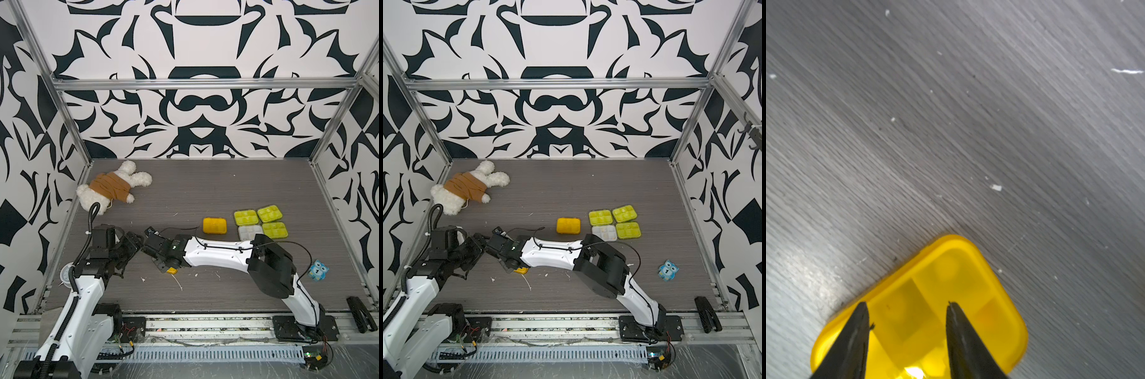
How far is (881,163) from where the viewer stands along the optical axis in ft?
0.368

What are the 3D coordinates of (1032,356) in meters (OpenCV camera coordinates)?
(0.044, 0.093, 0.137)

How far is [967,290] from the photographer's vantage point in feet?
0.363

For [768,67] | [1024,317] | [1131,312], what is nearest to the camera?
[768,67]

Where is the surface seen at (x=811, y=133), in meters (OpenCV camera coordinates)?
(-0.077, -0.028, 0.101)

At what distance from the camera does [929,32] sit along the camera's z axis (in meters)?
0.122

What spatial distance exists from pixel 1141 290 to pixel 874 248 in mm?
170

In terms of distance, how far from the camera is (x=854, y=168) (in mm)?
108

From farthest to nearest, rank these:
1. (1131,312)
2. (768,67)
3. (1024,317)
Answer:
(1131,312) > (1024,317) > (768,67)

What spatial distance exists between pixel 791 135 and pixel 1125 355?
0.234 meters

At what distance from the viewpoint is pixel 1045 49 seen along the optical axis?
0.471 ft

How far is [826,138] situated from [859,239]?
5.5 centimetres

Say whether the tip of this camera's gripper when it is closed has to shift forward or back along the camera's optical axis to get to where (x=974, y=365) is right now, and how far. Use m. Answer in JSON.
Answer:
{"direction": "back", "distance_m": 0.032}

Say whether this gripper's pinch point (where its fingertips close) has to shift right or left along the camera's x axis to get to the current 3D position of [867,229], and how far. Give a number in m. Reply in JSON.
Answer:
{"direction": "left", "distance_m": 0.031}

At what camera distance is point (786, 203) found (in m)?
0.097

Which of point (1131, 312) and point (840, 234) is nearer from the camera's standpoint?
point (840, 234)

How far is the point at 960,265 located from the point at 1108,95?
13.8cm

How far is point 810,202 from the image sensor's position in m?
0.100

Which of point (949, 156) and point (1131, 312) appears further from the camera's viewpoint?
point (1131, 312)

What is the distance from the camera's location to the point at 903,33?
4.62 inches

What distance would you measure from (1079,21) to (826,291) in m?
0.213

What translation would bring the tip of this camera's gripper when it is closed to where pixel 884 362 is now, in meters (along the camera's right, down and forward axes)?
(-0.016, 0.026, 0.003)

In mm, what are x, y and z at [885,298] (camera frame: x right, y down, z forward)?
(-35, 50, 100)

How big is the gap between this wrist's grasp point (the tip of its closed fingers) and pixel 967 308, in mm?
29

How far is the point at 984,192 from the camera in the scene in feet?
0.427

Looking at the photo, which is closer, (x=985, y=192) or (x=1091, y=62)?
(x=985, y=192)

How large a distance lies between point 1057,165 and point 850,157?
0.123 meters
